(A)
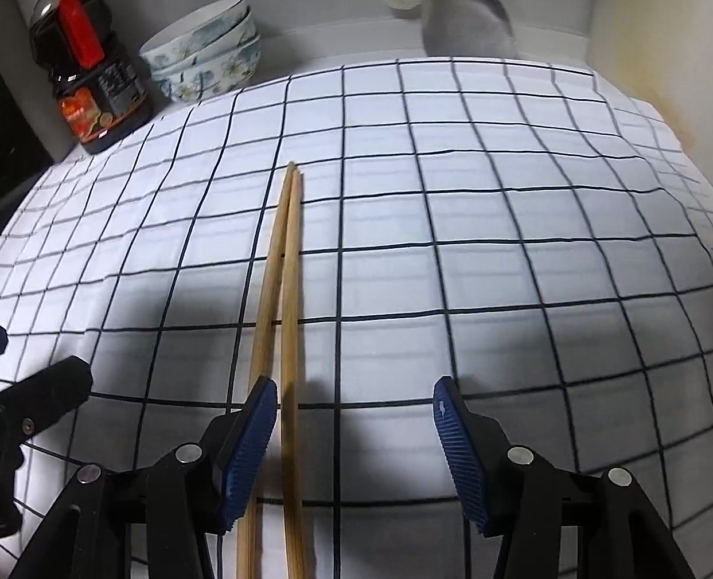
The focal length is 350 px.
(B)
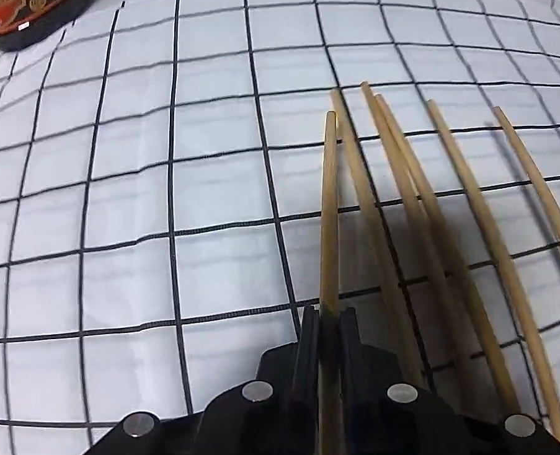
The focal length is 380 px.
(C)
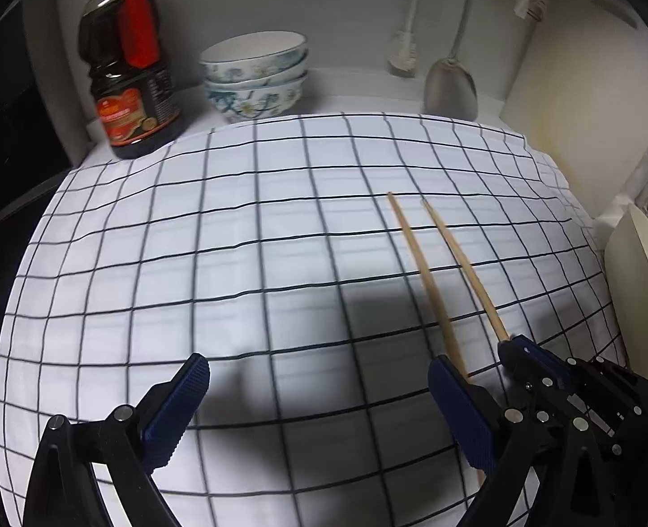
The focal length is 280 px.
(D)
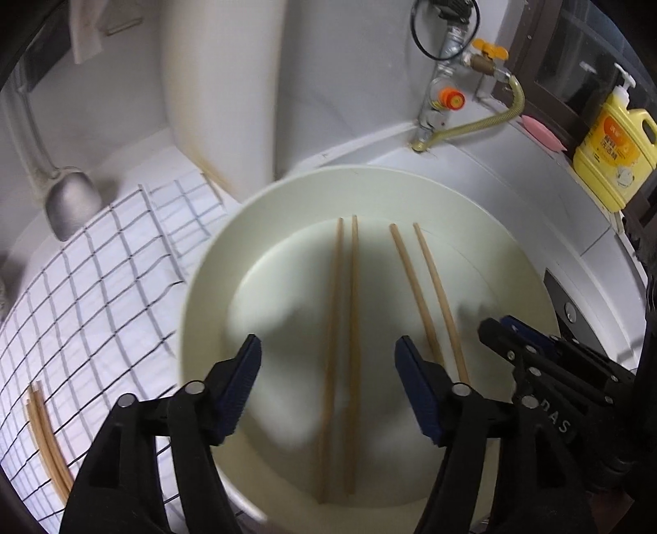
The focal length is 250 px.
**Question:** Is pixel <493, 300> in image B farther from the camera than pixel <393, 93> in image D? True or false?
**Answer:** False.

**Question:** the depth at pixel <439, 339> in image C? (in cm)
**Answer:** Around 15.7cm.

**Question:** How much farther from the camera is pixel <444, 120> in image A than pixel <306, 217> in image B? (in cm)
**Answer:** 6.5cm.

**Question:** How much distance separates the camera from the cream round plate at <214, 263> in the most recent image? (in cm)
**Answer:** Around 15.3cm.

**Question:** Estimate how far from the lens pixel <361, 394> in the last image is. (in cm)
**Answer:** Around 16.5cm.

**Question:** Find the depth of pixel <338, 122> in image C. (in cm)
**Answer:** Around 26.0cm.

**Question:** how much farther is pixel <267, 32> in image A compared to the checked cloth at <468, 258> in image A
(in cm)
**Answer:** Around 15.6cm.

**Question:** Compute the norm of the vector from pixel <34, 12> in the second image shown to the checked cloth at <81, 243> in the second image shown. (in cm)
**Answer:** Around 21.0cm.

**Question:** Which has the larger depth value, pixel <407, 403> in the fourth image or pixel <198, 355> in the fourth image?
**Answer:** Pixel <407, 403> in the fourth image.

